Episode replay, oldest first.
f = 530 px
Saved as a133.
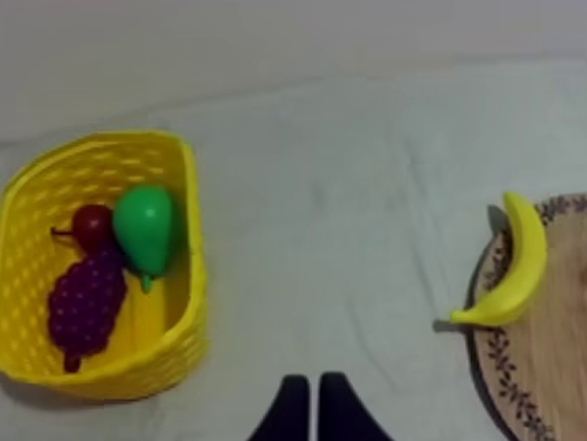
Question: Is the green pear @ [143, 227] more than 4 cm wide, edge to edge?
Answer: yes

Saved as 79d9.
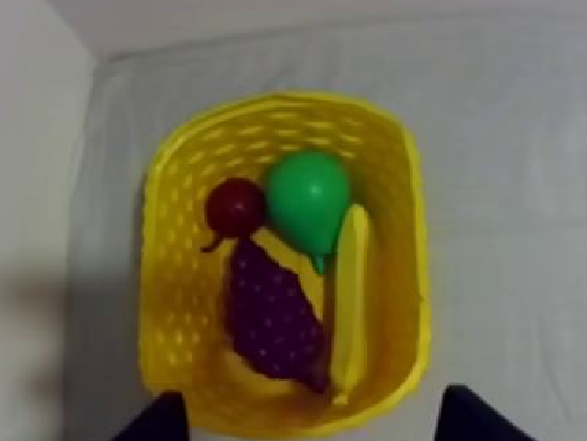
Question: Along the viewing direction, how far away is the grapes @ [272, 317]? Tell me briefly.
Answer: 39.0 cm.

